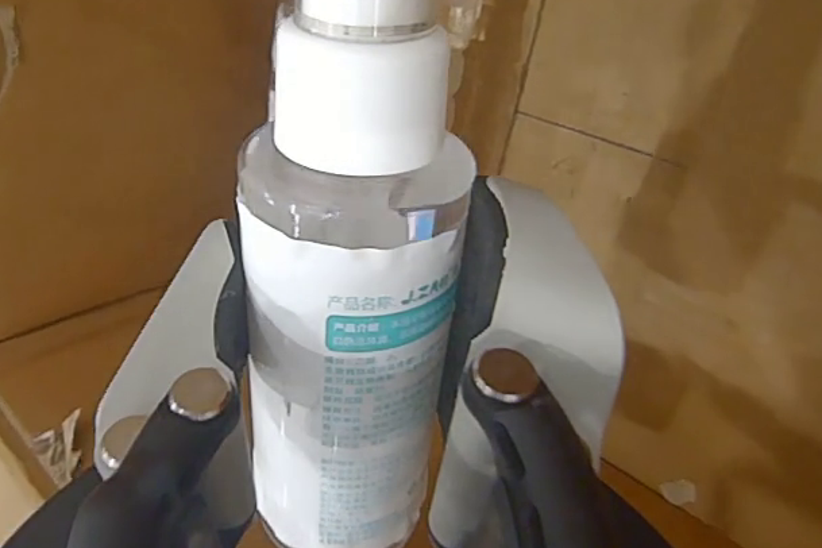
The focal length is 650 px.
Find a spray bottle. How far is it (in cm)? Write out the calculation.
Location: (357, 180)
Endpoints: (239, 161), (467, 196)
Span in the image = sqrt((467 - 239)^2 + (196 - 161)^2) = 231 px
Real span: about 3.6 cm
Distance = focal length * real span / span in the image = 650 * 3.6 / 231 = 10.1 cm
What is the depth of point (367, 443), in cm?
11.5
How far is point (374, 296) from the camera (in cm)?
10.0
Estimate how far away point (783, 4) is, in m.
0.158
